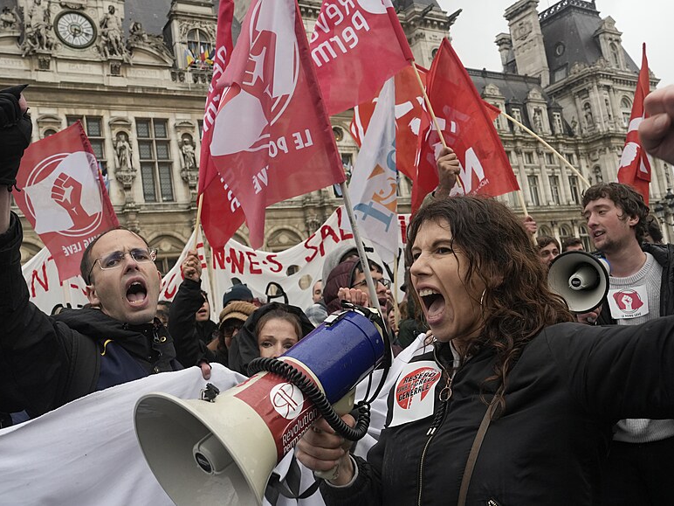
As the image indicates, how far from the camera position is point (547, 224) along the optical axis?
34.3 metres

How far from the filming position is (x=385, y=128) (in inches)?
230

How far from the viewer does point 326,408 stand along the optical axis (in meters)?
1.73

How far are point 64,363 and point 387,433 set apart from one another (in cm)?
130

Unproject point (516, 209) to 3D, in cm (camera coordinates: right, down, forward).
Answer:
(887, -216, 3210)

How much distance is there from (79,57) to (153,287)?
19270 mm

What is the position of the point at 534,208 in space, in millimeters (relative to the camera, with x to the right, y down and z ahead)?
(10361, -2331, 33979)

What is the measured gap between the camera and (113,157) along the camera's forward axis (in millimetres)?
20207

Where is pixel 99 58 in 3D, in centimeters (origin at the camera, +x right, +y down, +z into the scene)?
(-722, -592, 2030)

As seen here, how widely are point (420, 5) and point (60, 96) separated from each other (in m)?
16.7

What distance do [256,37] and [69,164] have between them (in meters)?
3.68

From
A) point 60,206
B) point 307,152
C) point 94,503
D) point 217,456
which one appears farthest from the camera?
point 60,206

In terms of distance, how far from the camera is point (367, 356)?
73.4 inches

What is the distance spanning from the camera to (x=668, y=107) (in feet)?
3.76

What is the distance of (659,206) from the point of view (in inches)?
947

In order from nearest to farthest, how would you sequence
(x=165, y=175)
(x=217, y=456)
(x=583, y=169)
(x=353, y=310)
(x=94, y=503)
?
1. (x=217, y=456)
2. (x=353, y=310)
3. (x=94, y=503)
4. (x=165, y=175)
5. (x=583, y=169)

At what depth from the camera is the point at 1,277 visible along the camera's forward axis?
7.25ft

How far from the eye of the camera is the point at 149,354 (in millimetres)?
2975

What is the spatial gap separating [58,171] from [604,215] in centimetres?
623

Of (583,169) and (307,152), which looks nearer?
(307,152)

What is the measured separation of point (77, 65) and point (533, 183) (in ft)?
77.8

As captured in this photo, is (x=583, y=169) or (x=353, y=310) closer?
(x=353, y=310)

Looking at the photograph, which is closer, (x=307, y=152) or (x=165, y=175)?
(x=307, y=152)
